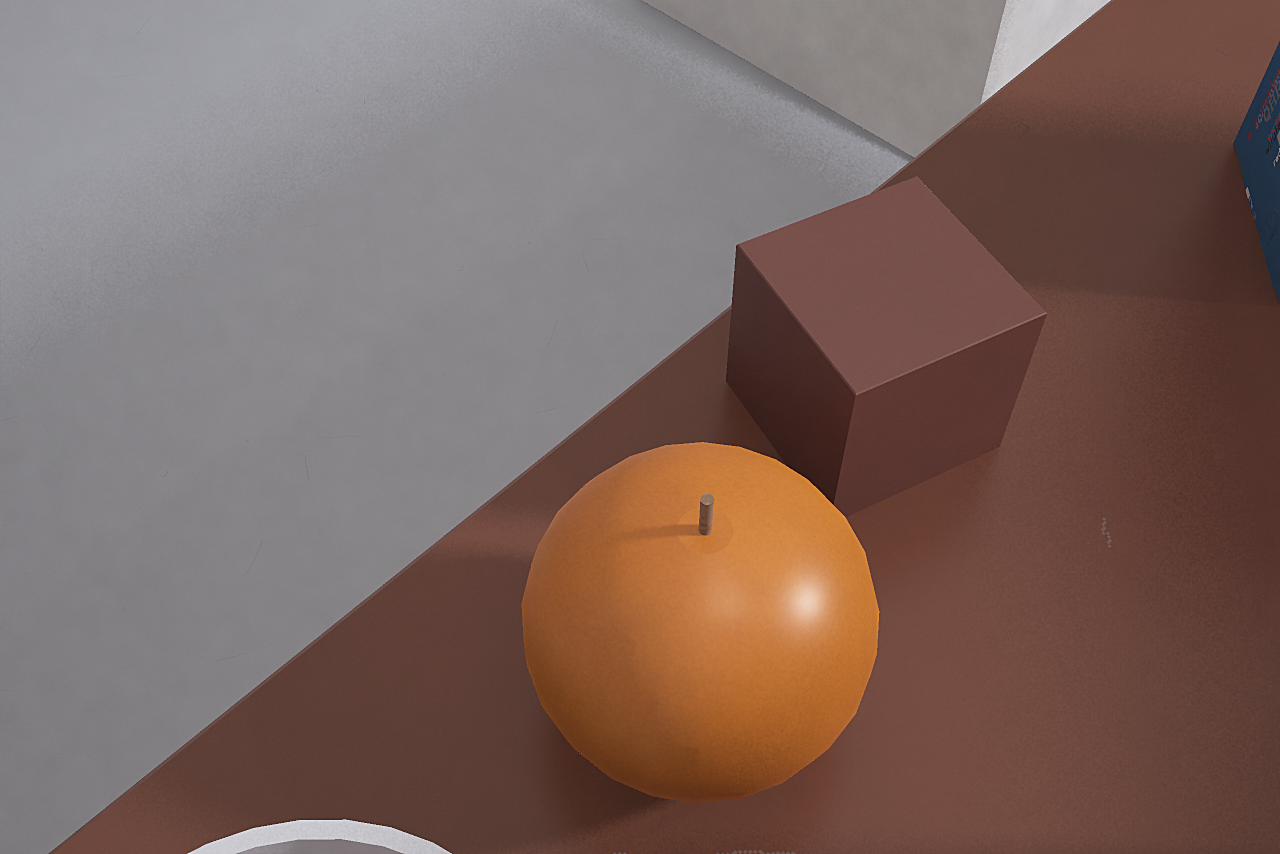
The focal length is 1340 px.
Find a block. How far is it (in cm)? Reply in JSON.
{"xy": [878, 344], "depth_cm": 29.7}
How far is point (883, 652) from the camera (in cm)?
30.9
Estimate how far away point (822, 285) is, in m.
0.31
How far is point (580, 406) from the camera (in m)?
1.27
